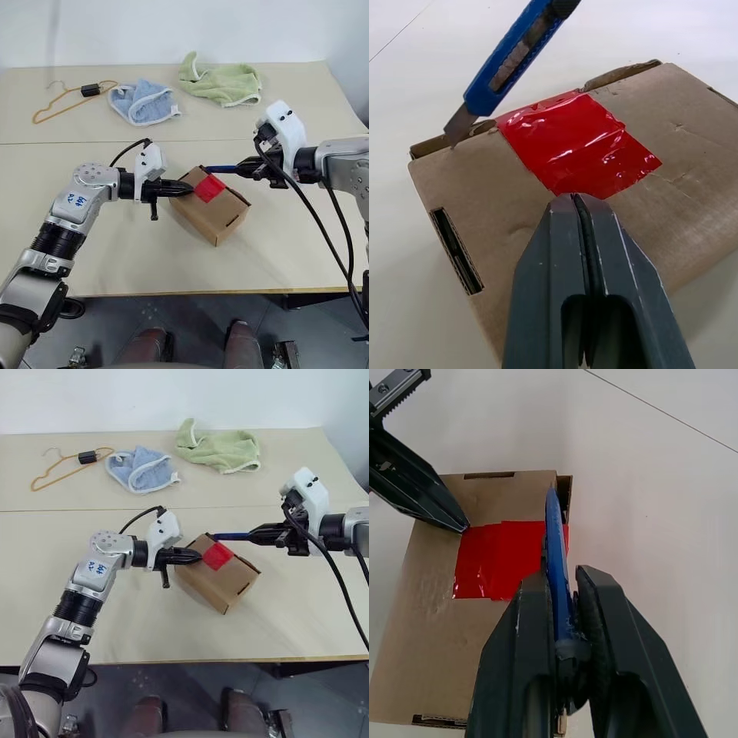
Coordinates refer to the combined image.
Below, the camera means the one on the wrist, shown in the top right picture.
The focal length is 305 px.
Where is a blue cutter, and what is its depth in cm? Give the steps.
Location: (509, 63)
Edge pixels: (491, 54), (520, 76)
Apparent size = √((520 − 491)² + (76 − 54)²) = 36 px
True size ≈ 1.3 cm
Distance from the camera = focal length × true size ÷ apparent size = 305 × 1.3 ÷ 36 = 11.0 cm
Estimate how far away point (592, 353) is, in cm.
6.4
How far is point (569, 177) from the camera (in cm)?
11.6
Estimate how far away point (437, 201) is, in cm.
11.1
